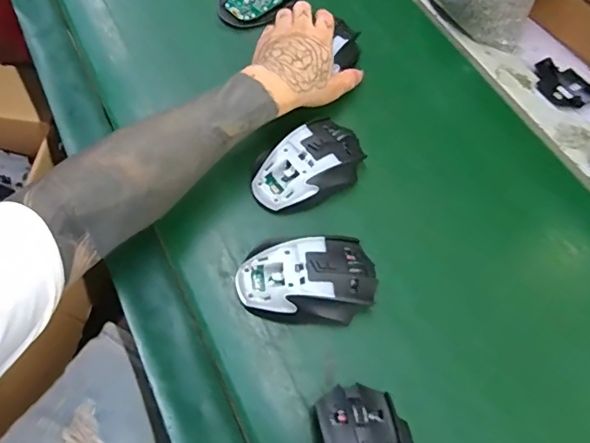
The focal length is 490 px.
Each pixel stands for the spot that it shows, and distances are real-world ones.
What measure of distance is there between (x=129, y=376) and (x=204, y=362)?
0.096 m

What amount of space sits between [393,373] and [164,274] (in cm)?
50.0

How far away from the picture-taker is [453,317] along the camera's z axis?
2.696 feet

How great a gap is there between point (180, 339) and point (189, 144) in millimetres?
161

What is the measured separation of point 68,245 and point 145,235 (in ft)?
0.394

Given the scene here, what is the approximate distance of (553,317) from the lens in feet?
2.464

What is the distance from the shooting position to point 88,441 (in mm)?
430

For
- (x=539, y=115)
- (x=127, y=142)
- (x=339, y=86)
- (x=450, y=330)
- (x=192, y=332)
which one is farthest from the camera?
(x=450, y=330)

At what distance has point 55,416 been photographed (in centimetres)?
44.3

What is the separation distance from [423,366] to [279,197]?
1.528 feet

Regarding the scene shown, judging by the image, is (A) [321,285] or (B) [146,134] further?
(A) [321,285]

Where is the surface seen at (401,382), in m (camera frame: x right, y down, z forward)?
(0.153, 0.242, 0.807)

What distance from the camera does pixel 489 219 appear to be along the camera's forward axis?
0.810m

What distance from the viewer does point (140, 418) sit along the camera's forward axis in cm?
45.2

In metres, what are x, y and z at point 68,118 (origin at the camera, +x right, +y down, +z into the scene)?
(-0.235, -0.106, 0.469)

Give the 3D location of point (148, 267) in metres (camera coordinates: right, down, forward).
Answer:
(-0.133, 0.041, 0.428)

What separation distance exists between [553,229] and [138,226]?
617 millimetres

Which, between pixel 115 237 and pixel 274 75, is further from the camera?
pixel 274 75

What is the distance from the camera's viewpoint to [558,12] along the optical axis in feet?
2.012

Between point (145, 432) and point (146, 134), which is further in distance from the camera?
point (145, 432)

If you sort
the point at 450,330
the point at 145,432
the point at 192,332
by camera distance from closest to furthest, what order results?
1. the point at 192,332
2. the point at 145,432
3. the point at 450,330

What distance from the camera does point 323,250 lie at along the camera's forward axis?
1.407 ft

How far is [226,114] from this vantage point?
0.408 m
